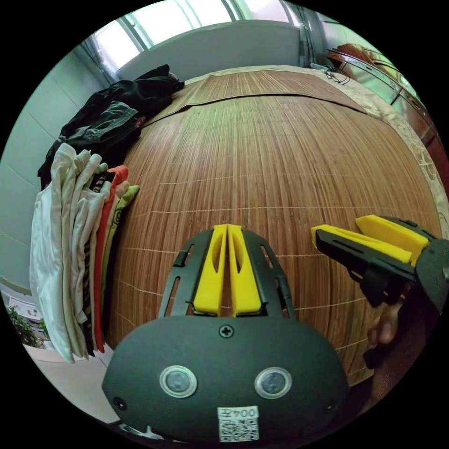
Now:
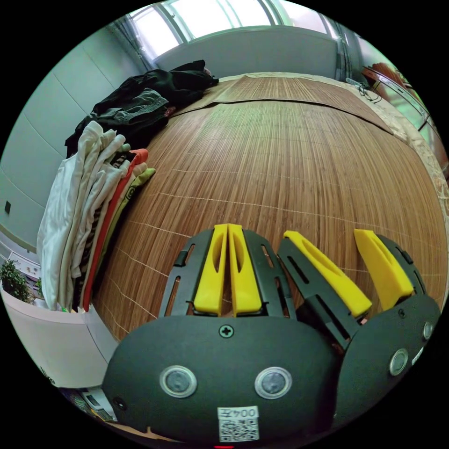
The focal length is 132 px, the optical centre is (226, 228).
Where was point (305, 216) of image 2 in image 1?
[310, 210]
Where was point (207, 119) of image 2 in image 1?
[184, 125]
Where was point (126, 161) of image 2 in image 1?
[106, 182]
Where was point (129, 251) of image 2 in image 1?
[133, 282]
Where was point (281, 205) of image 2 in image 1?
[285, 204]
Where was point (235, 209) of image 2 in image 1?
[241, 215]
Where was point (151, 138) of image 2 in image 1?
[126, 152]
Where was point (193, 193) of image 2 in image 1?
[190, 206]
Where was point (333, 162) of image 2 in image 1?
[322, 153]
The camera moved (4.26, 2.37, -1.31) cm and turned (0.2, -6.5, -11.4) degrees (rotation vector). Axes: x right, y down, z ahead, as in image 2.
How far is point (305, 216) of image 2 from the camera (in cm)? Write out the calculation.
Match in image 1: (310, 210)
Lens distortion: too large to triangulate
Depth by eye ≈ 21.4 cm
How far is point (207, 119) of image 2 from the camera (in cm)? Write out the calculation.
Match in image 1: (184, 125)
Lens distortion: too large to triangulate
Depth by eye ≈ 44.9 cm
